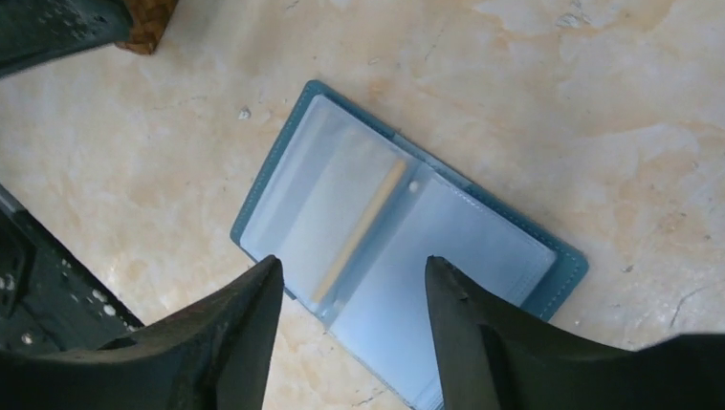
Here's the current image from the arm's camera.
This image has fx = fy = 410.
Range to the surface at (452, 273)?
0.122 meters

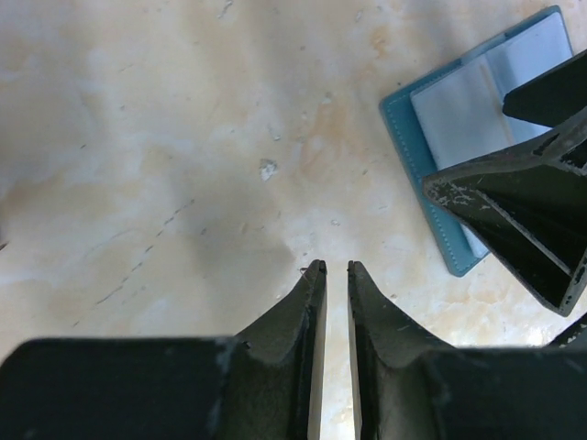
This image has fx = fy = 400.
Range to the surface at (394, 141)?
0.189 meters

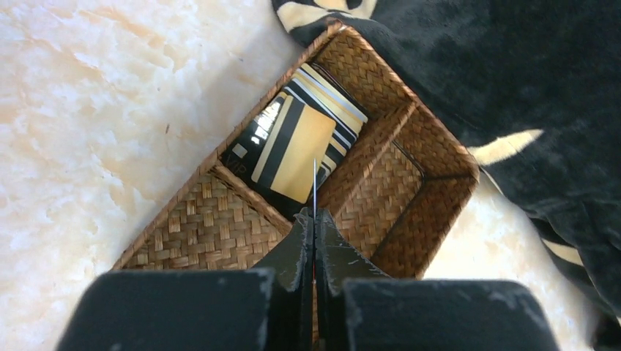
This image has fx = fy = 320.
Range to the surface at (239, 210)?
0.283 meters

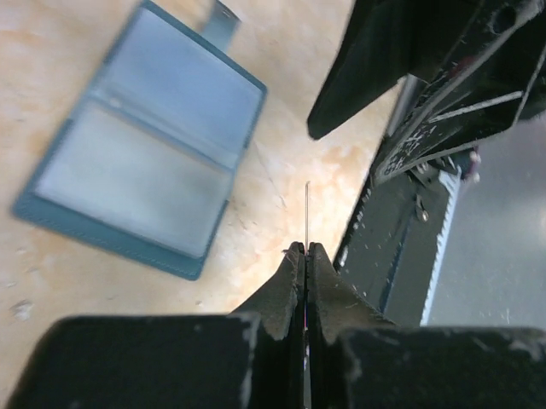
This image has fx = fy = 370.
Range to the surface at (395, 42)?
0.187 meters

